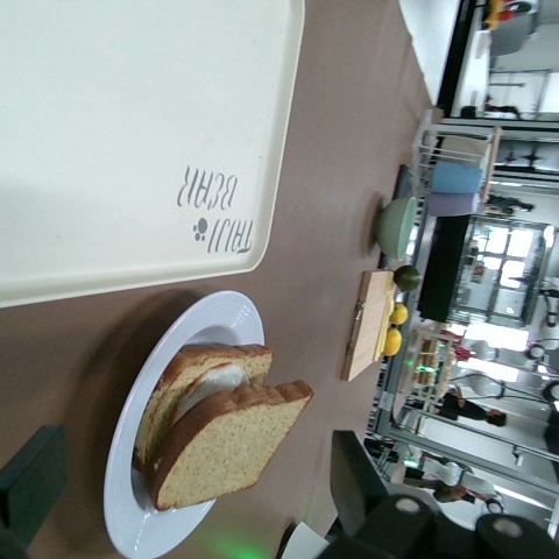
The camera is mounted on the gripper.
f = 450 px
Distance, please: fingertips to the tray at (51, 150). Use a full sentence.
From the fingertips, the distance to the tray at (51, 150) comes to 16.6 centimeters.
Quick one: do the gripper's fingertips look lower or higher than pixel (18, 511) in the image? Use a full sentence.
The gripper's fingertips are higher in the image.
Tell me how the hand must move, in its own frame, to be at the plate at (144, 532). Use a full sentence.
Seen from the gripper's frame, the fingertips reach the plate at (144, 532) by moving 5.2 centimeters left, 14.0 centimeters down and 16.3 centimeters forward.
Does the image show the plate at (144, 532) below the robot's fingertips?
Yes.
